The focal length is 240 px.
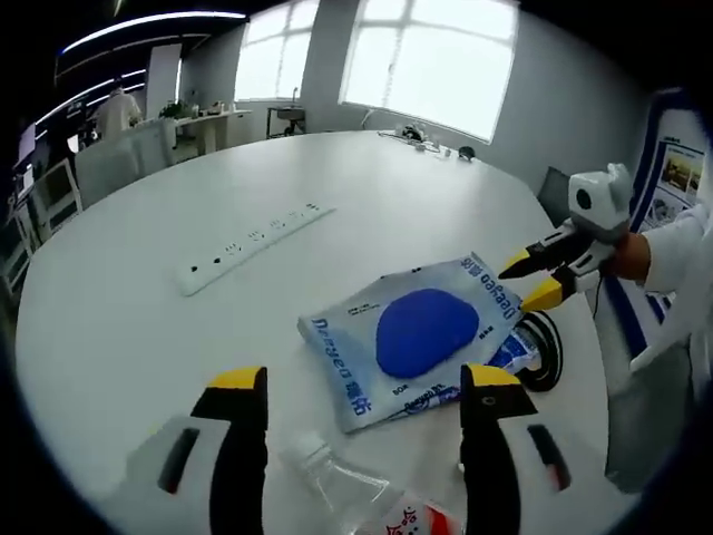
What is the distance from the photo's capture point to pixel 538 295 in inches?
7.06

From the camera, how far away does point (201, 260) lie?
25.1cm

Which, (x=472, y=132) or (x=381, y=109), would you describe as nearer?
(x=472, y=132)

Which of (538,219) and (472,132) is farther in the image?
(472,132)

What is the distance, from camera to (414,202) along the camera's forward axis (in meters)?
0.503

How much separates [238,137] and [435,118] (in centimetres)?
247.8

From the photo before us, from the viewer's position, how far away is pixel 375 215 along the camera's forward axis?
0.416 meters

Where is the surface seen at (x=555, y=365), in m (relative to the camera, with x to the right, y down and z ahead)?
(0.238, 0.124, 0.201)

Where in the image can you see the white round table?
[134,323]

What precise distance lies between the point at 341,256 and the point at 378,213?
0.156 m

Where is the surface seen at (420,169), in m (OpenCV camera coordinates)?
(0.195, -0.335, 0.761)

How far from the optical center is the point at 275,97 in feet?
8.415

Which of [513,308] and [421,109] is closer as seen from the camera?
[513,308]

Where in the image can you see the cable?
(546, 354)

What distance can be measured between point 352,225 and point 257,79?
393.9 centimetres

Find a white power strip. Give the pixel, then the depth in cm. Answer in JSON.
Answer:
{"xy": [251, 247], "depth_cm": 28.9}

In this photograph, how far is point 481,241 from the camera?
425mm

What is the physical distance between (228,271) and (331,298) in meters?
0.130

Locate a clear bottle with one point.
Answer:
(357,496)

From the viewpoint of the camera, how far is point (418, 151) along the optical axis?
3.592 feet

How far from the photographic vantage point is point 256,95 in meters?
2.691

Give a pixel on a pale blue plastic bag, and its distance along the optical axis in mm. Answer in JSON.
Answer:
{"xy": [418, 334], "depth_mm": 199}
